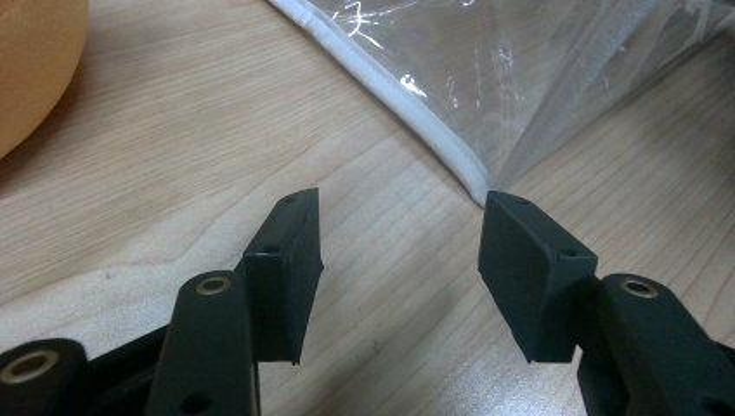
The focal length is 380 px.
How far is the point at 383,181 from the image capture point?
0.139m

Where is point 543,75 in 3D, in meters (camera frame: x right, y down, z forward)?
(0.083, -0.063, 0.177)

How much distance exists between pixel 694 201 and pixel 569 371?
9.6 centimetres

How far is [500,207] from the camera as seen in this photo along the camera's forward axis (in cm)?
9.0

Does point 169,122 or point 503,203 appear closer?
point 503,203

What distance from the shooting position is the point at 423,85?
0.165m

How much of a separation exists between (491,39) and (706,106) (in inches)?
4.22

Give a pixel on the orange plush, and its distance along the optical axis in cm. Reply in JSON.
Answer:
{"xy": [30, 59], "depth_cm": 10.1}

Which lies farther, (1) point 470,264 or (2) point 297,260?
(1) point 470,264

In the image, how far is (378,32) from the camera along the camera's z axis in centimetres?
17.9

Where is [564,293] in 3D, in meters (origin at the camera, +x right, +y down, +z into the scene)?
(0.038, 0.016, 0.072)

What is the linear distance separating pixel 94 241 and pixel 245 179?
0.050 m

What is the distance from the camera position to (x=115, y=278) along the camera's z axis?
0.112 metres

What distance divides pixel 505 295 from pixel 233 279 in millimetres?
60

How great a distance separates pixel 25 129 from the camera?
11.6 cm

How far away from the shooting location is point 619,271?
132mm

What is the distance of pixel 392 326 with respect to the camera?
115 millimetres

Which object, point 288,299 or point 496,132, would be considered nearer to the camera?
point 288,299
